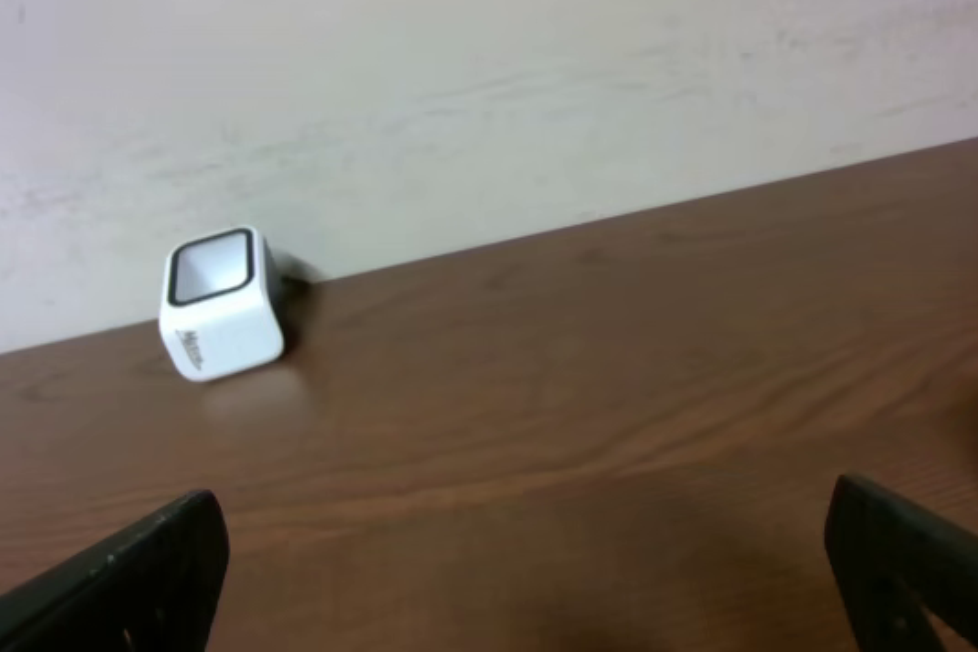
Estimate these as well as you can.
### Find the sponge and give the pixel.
no sponge in view

